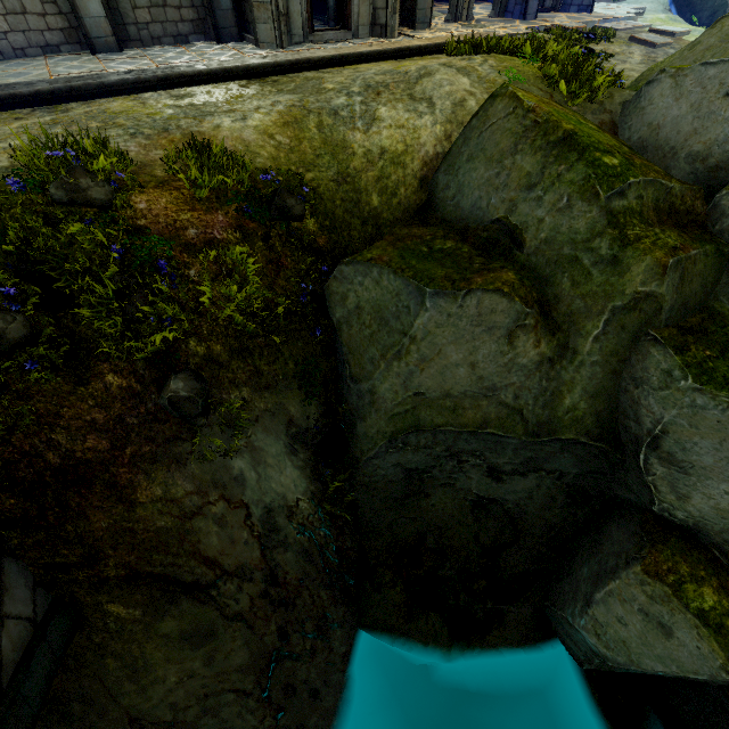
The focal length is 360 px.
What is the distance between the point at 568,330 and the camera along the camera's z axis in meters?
5.30

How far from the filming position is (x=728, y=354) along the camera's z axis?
454cm

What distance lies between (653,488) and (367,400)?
14.2 ft

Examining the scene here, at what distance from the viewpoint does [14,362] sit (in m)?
4.11

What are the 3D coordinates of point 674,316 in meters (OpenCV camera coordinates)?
(4.12, -0.64, 4.84)

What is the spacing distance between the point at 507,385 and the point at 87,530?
6.02m

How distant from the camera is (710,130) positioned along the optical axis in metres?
5.42

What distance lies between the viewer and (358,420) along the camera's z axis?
261 inches

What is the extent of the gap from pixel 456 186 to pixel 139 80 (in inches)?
268

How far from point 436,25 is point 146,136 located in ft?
39.8

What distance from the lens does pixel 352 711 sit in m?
7.45

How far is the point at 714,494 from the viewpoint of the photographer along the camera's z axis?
473 cm

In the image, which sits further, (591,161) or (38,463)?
(591,161)

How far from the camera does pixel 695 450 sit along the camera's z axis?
179 inches

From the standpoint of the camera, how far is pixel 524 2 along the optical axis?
13.3 m

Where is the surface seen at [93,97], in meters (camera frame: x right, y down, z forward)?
(-5.40, -5.33, 7.28)

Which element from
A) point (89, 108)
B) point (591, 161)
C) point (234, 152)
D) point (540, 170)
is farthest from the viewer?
point (89, 108)

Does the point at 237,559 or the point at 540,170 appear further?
the point at 237,559

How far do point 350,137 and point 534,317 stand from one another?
507cm

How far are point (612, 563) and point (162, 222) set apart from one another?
8457 millimetres

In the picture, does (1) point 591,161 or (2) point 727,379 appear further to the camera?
(1) point 591,161

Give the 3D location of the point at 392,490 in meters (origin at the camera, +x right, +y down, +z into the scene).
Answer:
(0.58, 2.61, 7.55)

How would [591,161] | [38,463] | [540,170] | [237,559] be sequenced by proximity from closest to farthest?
[38,463], [591,161], [540,170], [237,559]
